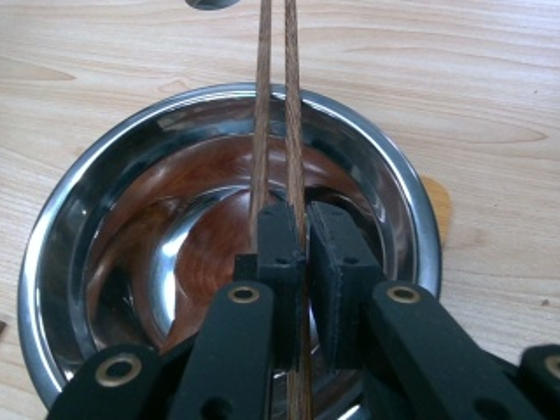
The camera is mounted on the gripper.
How far does the camera sit from the spot at pixel 219,161? Give it in cm. Just the number. Answer: 16.6
What's the z-distance of the spot at pixel 153,291 from the camera? Give it in cm. Just the number. Answer: 15.5
Judging by depth only, is the spot at pixel 328,41 nearer to the viewer than the steel bowl @ 62,263? True or false? Answer: False
Of the spot at pixel 354,347 and the spot at pixel 399,217, which is a longer way from the camera? Answer: spot at pixel 399,217
What is the Euclidean distance between the spot at pixel 153,291 and the steel bowl @ 62,263? Give it in cm. Just the number. Answer: 3.7
What depth does the camera see the spot at pixel 553,265 at? Give it in cm. Just the number. Answer: 15.9
how far away is the spot at pixel 140,256 from the camera in this shot
Give it in cm. Just the number. Answer: 15.8
